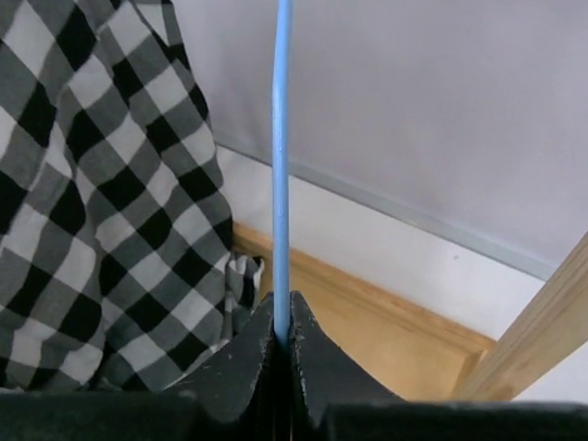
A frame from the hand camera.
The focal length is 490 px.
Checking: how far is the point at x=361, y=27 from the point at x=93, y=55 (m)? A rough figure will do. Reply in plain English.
About 0.28 meters apart.
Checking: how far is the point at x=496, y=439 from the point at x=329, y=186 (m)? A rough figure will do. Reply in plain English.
About 0.74 meters apart.
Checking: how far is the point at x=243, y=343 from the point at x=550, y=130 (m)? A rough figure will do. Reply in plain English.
About 0.51 meters apart.
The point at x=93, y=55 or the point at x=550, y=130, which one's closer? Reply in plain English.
The point at x=93, y=55.
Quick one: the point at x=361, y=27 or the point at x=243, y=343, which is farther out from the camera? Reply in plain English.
The point at x=361, y=27 is farther.
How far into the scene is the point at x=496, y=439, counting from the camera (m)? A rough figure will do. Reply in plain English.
0.03 meters, roughly.
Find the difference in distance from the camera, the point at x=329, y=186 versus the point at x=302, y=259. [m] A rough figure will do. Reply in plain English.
Around 0.13 meters deeper.
